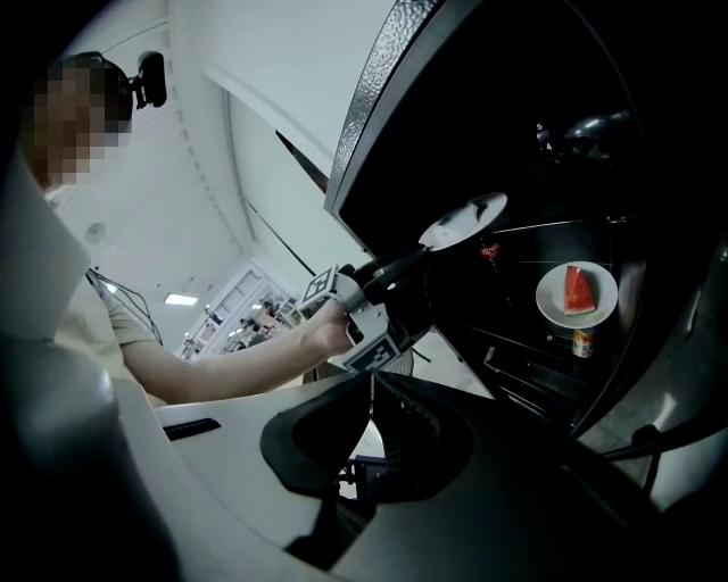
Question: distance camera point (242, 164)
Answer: Approx. 50.0 inches.

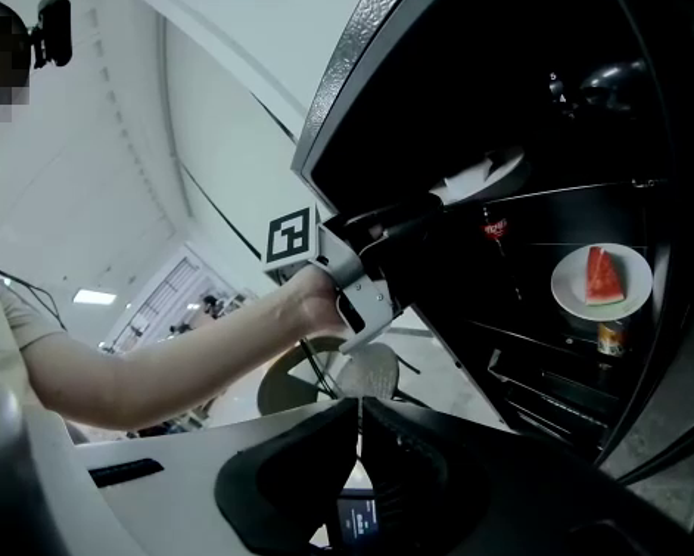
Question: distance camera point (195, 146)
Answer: Approx. 59.0 inches.

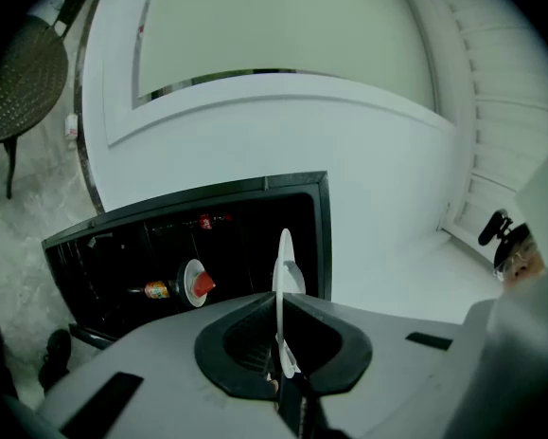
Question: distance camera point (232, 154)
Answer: Approx. 19.7 inches.

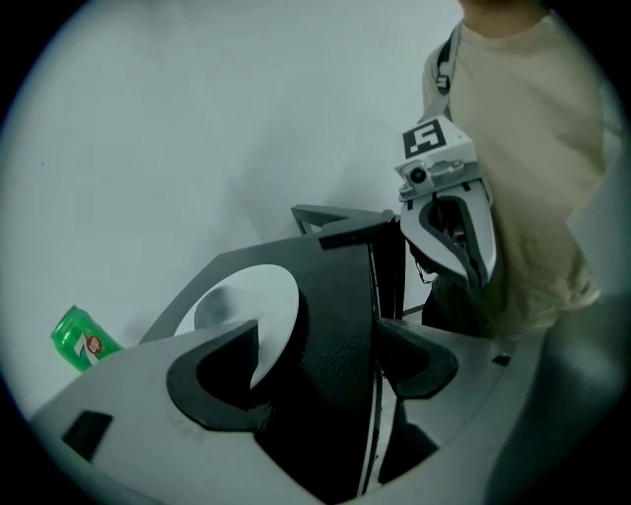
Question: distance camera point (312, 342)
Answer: Approx. 3.9 inches.

